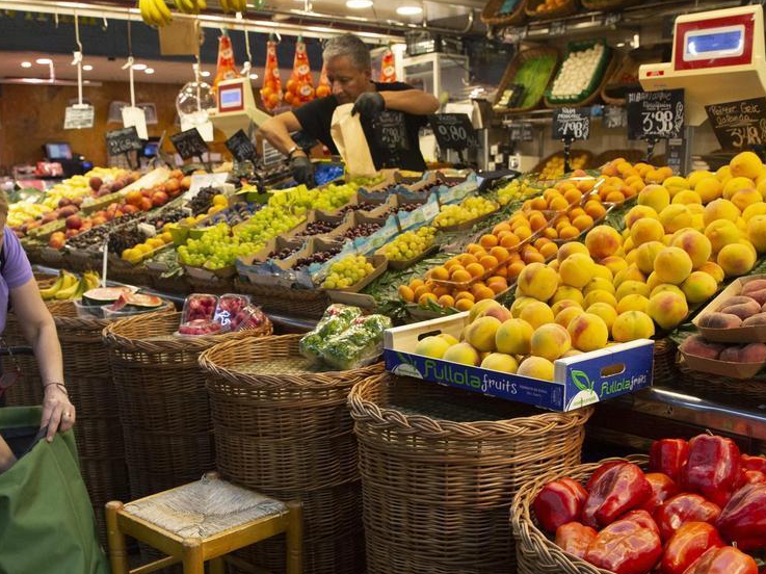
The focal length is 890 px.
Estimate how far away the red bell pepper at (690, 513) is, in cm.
162.5
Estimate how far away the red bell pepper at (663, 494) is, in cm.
173.8
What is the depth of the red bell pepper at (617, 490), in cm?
167.6
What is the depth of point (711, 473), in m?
1.709
